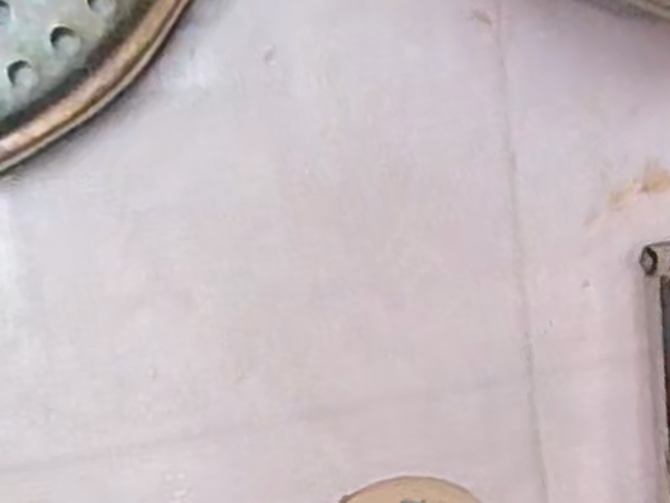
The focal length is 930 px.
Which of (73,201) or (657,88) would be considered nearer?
(73,201)

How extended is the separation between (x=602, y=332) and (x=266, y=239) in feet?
0.409

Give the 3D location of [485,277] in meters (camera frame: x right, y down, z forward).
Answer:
(0.053, 0.009, 0.323)

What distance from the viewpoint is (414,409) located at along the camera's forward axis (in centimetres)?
32.3

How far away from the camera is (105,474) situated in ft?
0.996

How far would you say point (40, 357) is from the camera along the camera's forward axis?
298 millimetres

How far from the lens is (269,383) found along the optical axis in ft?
1.018

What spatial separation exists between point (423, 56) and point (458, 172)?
0.040 metres

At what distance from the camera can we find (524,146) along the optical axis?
0.320m

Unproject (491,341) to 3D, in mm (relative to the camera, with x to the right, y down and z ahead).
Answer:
(56, 32, 326)

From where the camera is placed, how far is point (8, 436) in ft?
0.979

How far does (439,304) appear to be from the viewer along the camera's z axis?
323mm

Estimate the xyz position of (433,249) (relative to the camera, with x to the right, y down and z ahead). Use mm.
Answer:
(35, 0, 321)

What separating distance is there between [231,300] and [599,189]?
13.5cm

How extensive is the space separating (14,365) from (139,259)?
5.0 centimetres

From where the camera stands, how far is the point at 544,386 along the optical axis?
1.081ft

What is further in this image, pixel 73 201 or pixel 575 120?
pixel 575 120

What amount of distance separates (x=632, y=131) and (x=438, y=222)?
0.260 feet

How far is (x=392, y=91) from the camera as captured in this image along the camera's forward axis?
0.312 metres

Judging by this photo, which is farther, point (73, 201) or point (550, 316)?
point (550, 316)

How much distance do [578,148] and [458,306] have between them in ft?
0.231
